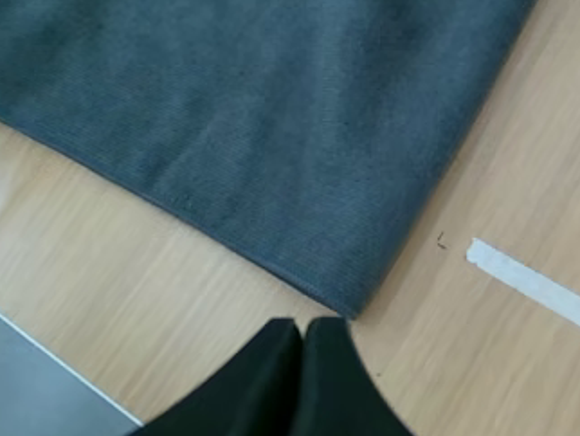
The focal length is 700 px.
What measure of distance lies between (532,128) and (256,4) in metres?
0.170

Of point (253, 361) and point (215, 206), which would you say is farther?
point (215, 206)

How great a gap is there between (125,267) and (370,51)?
0.546ft

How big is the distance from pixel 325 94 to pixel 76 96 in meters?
0.140

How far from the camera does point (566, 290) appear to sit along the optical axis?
0.305 m

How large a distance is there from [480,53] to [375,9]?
0.063 m

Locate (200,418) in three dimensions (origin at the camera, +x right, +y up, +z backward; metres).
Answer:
(-0.010, -0.023, -0.084)

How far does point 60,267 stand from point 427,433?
0.650 feet

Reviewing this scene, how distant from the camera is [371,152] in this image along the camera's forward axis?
0.345 meters

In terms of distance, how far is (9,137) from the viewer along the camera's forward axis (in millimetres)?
406

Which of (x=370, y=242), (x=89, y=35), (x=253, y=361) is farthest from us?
(x=89, y=35)

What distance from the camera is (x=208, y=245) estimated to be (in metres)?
0.355

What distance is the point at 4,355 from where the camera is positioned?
365 millimetres

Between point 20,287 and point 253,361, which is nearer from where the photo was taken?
point 253,361

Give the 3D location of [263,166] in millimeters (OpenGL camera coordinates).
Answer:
(-12, 26, -356)

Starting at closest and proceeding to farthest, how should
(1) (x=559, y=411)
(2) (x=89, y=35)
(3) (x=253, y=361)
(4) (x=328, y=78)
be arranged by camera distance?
1. (3) (x=253, y=361)
2. (1) (x=559, y=411)
3. (4) (x=328, y=78)
4. (2) (x=89, y=35)

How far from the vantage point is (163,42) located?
0.398 m

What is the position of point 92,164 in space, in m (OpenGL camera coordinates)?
(-0.102, 0.029, -0.383)

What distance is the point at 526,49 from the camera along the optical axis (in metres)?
0.350

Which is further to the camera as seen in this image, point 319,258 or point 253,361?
point 319,258

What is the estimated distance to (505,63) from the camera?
35.1 cm

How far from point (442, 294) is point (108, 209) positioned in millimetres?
176

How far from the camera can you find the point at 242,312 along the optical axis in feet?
1.112
